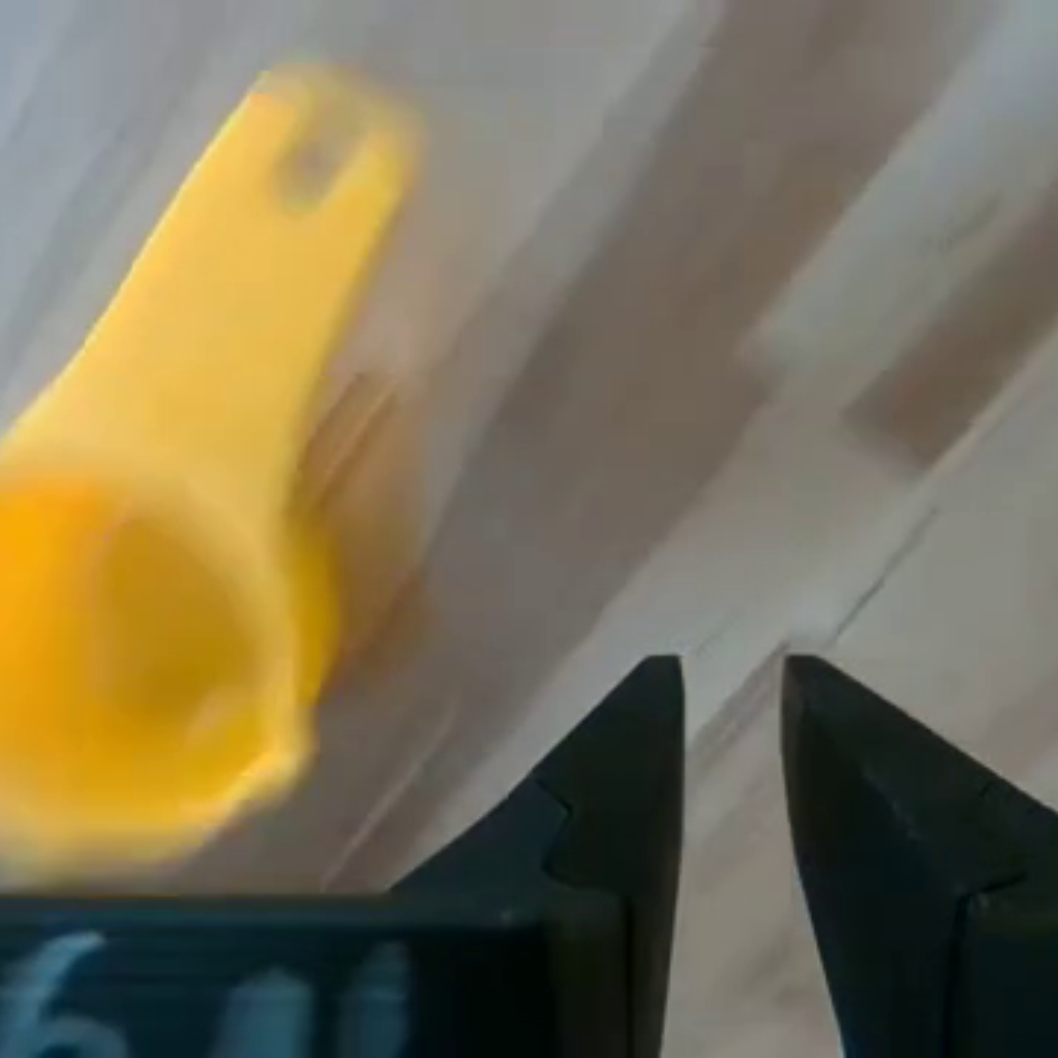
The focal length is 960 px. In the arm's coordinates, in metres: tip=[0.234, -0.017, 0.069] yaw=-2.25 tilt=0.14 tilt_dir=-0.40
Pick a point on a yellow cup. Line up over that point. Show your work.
Yellow cup: pixel (110, 592)
Going straight down, the gripper lands at: (724, 542)
Error right in the picture ≈ -0.112 m
Error up in the picture ≈ -0.004 m
Picture right, in the arm's axes = (cos(yaw), sin(yaw)) = (cos(-2.25), sin(-2.25)) = (-0.628, -0.778)
Picture up, in the arm's axes = (-sin(yaw), cos(yaw)) = (0.778, -0.628)
Move = error right × picture right + error up × picture up = -0.112 × (-0.628, -0.778) + (-0.004) × (0.778, -0.628) = (0.067, 0.090) m
Goal = tip + move = (0.234, -0.017) + (0.067, 0.090) = (0.301, 0.073) m
Length of the move = √(0.067² + 0.090²) = 0.112 m
Lined up before the move (within 0.02 m)? 0.112 ≥ 0.02, so no
